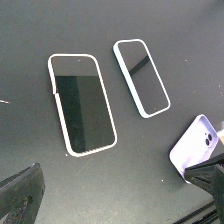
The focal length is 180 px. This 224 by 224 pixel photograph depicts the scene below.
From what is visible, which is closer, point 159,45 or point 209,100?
point 159,45

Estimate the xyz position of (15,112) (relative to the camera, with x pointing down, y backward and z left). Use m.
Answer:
(0.000, -0.239, 0.120)

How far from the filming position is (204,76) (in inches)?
18.22

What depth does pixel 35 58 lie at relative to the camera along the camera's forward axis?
0.880 ft

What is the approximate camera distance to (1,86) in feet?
0.783

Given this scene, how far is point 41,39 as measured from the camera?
0.920ft

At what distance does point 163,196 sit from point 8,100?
10.96 inches

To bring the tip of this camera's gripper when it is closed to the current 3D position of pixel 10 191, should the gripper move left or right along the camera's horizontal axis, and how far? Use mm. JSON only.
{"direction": "left", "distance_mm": 47}

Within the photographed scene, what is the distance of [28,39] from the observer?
271 millimetres

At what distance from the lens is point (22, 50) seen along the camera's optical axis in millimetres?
263

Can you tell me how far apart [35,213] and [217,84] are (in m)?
0.528

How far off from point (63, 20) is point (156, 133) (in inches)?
9.87

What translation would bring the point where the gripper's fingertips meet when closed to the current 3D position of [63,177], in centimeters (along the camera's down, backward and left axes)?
(5.2, -14.9, 7.1)

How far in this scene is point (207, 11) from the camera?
1.887 ft

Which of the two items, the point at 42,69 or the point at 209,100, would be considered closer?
the point at 42,69

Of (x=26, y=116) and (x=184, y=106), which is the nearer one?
(x=26, y=116)

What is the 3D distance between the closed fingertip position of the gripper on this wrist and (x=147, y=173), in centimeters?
22.6

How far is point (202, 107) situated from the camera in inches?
16.69

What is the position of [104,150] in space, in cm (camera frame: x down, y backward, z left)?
(5.8, -28.0, 1.1)

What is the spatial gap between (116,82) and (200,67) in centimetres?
27.5

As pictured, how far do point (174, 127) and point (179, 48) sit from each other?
20.8 centimetres

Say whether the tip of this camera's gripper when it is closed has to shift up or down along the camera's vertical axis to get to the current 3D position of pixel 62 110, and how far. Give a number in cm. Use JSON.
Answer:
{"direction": "up", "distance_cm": 3.6}

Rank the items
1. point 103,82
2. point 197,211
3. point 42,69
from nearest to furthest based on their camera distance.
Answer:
point 42,69
point 103,82
point 197,211

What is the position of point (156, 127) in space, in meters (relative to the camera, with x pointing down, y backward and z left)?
(0.029, -0.339, -0.083)

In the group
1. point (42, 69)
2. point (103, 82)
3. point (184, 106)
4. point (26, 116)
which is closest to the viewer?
point (26, 116)

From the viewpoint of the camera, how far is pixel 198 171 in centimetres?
29.5

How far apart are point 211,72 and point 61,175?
0.460 meters
